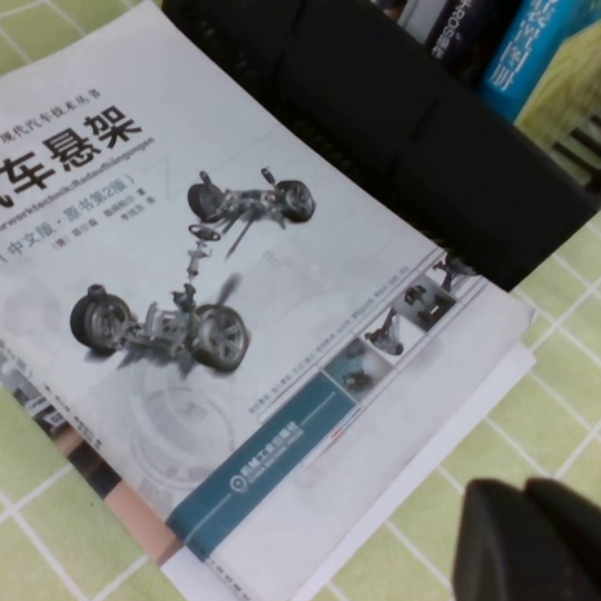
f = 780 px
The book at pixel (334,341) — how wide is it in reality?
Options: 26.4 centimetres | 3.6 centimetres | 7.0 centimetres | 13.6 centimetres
26.4 centimetres

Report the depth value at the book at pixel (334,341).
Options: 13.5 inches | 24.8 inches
13.5 inches

